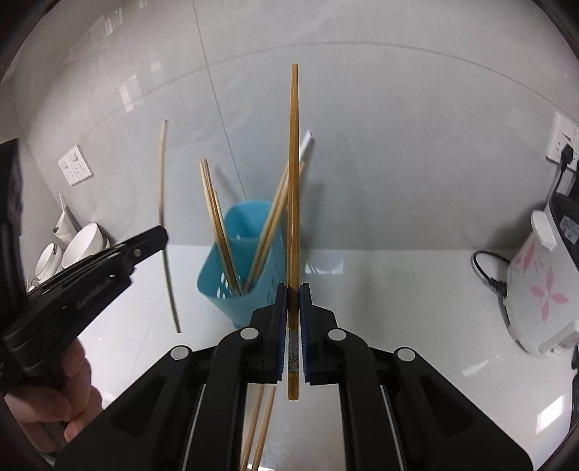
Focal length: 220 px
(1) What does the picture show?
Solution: A black gripper is near a wooden chopstick in front of a blue holder with more sticks, with a hand at the left and a white appliance at the right.
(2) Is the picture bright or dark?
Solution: The picture is bright, with reflections on the shiny wall and surface.
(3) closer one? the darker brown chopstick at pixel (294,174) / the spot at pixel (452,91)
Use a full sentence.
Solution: Checking the darker brown chopstick at pixel (294,174) against the spot at pixel (452,91), the one with less depth is the darker brown chopstick at pixel (294,174).
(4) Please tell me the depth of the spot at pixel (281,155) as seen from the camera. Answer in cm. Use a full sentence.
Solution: Looking through the camera, the spot at pixel (281,155) is about 28.1 cm away.
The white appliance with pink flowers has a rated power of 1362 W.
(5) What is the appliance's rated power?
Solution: 1362 W
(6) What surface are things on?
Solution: A glossy white counter
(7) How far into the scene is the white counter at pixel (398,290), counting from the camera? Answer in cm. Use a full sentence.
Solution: The camera depth at the white counter at pixel (398,290) is 34.1 cm.
